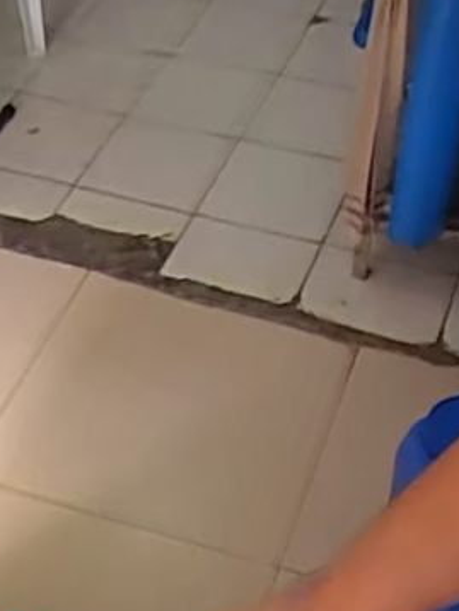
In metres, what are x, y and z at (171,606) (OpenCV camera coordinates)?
(-0.111, 0.573, 1.874)

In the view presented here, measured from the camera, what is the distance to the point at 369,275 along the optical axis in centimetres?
216.9

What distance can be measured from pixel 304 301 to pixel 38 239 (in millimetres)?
628

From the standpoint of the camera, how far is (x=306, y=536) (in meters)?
1.76

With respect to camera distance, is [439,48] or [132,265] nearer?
[439,48]

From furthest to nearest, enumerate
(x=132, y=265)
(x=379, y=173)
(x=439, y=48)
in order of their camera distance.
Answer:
(x=132, y=265) > (x=379, y=173) > (x=439, y=48)

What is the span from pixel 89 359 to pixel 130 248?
0.30 meters

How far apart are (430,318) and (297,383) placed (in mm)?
322

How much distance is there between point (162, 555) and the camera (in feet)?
6.06

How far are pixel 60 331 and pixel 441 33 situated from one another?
3.122 feet

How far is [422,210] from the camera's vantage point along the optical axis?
1974mm

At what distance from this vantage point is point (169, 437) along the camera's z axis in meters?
2.13

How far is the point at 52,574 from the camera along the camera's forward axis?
5.925 feet

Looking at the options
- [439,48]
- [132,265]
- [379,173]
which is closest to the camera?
[439,48]

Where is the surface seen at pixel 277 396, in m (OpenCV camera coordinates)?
(0.101, 0.193, 2.134)

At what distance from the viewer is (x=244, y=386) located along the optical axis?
215.3 centimetres

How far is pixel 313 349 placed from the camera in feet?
6.90

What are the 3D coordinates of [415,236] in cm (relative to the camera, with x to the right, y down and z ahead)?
(36.3, -13.1, 202.6)

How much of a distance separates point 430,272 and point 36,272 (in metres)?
0.84

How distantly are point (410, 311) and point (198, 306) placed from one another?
0.45m

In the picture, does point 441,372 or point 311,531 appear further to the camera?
point 441,372

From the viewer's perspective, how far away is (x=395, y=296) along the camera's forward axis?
7.150 feet
